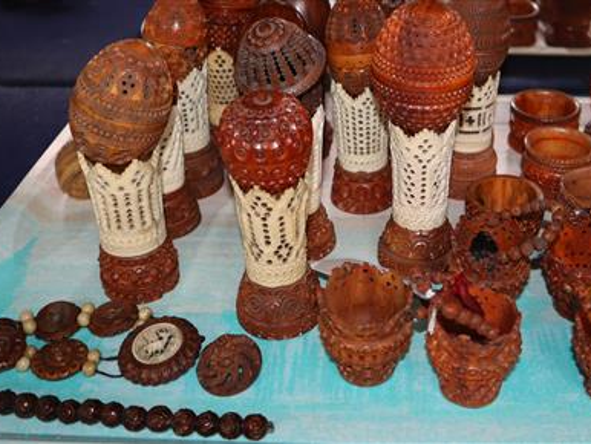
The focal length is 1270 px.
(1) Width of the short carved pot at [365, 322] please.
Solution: Approximately 1.7 inches
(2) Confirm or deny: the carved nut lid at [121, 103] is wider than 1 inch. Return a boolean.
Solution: True
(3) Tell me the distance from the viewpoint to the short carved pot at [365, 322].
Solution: Approximately 24.4 inches
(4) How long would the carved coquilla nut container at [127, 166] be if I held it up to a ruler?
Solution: Approximately 4.8 inches
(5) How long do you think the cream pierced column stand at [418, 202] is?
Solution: Approximately 2.9 inches
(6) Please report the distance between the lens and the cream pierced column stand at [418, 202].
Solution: Approximately 25.7 inches
